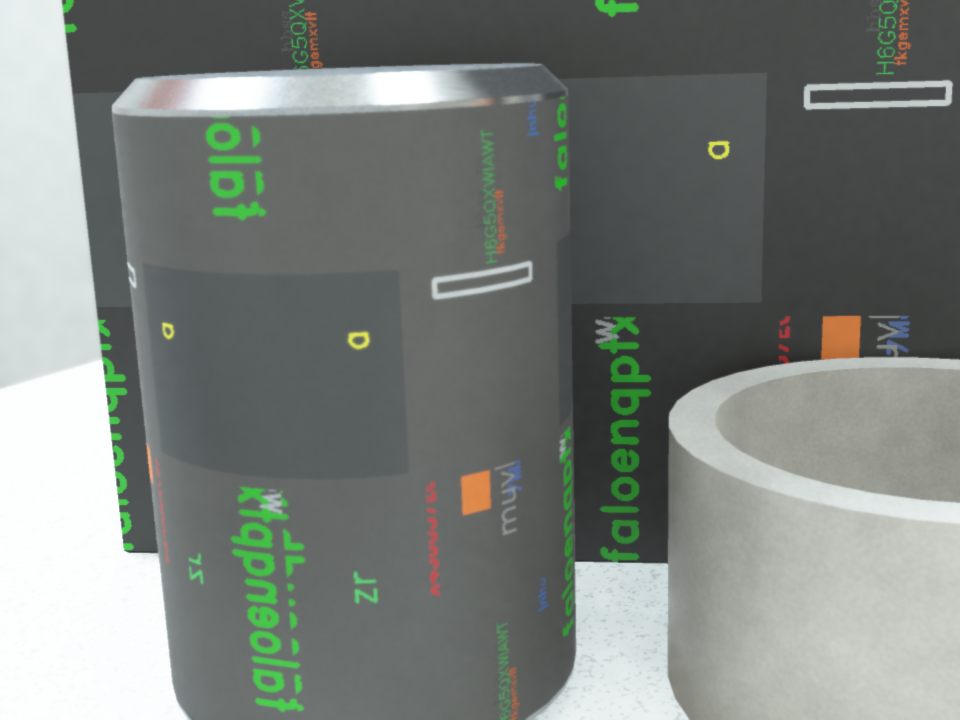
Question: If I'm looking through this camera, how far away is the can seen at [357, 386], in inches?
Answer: 7.0

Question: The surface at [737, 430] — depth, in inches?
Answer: 9.2

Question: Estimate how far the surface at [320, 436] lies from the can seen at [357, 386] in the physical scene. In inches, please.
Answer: 0.4

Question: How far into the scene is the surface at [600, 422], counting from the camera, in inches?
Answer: 10.5

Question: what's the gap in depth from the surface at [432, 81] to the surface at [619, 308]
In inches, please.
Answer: 3.4

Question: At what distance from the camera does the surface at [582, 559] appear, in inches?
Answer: 10.8

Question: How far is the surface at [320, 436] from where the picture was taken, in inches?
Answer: 7.1

